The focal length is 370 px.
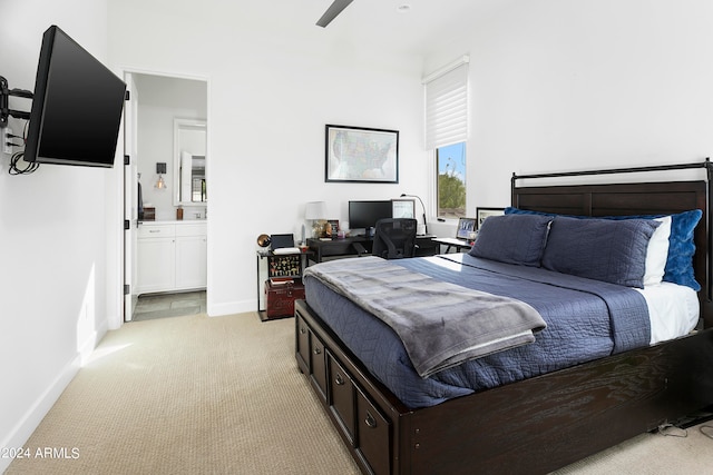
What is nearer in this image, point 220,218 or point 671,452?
point 671,452

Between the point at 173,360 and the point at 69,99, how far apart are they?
1.90 meters

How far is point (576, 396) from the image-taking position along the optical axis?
62.7 inches

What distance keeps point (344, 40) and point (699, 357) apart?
4236 millimetres

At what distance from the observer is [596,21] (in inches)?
109

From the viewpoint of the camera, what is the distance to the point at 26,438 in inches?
72.8

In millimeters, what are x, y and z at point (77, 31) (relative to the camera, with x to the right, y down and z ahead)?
(-1983, -1465, 2648)

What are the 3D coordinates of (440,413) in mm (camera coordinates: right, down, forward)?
(295, 617, 1306)

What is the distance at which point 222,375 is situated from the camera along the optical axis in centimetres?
259

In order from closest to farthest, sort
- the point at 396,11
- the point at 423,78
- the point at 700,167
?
1. the point at 700,167
2. the point at 396,11
3. the point at 423,78

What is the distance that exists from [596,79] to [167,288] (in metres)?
5.07

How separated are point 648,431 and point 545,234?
1250 mm

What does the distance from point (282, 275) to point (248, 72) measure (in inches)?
86.8

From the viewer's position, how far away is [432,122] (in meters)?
4.72

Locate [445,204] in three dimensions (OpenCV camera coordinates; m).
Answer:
(1.14, -0.43, 4.81)

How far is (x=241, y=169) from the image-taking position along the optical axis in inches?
157

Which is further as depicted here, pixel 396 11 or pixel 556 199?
pixel 396 11

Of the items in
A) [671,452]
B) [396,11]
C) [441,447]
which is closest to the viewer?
[441,447]

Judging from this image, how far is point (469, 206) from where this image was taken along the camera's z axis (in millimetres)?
4211

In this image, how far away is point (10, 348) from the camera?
5.78 ft

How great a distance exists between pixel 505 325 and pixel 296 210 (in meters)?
3.20

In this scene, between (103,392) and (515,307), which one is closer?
(515,307)

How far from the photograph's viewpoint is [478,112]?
3.98 meters
